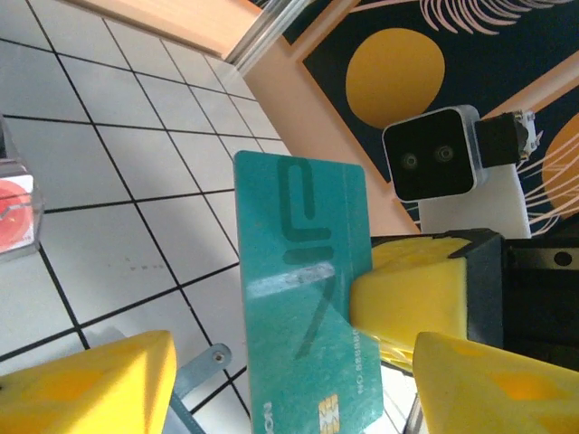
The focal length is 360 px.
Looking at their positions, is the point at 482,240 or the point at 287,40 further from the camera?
the point at 287,40

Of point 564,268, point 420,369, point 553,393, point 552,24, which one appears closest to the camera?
point 553,393

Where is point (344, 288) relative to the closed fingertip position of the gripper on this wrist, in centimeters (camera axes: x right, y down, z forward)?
(1.6, -1.2, 1.9)

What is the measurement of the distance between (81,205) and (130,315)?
109 mm

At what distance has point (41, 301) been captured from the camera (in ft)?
0.832

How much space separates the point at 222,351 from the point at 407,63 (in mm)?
588

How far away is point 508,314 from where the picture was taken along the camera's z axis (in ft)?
0.481

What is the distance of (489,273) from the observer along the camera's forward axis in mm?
128

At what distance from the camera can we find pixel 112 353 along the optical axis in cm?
7.8

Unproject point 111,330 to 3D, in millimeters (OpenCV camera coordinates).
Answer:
(-138, 87, 278)

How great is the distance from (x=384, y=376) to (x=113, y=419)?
517 millimetres

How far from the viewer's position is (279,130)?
0.774m

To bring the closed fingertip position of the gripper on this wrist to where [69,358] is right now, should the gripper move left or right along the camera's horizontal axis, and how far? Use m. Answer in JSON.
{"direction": "left", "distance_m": 0.047}

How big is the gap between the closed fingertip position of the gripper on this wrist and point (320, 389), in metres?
0.020

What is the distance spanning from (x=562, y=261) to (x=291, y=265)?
0.392 ft

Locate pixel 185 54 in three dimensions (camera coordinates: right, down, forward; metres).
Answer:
(-0.177, -0.286, 0.619)

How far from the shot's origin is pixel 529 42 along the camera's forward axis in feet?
1.812

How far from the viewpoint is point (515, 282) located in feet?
0.492

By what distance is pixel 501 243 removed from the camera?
13.9 cm

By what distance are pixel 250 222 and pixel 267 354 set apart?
1.35 inches

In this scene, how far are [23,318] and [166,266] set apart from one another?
0.126 meters

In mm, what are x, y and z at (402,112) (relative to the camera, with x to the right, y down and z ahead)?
(211, -196, 657)

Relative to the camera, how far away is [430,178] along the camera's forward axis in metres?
0.172

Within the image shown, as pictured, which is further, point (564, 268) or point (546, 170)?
point (546, 170)

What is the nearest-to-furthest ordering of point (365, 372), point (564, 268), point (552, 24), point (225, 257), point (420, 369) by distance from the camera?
point (420, 369) → point (365, 372) → point (564, 268) → point (225, 257) → point (552, 24)

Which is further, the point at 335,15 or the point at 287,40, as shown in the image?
the point at 287,40

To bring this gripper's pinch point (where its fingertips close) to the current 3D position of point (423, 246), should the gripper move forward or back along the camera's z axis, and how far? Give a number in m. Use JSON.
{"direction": "forward", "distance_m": 0.047}
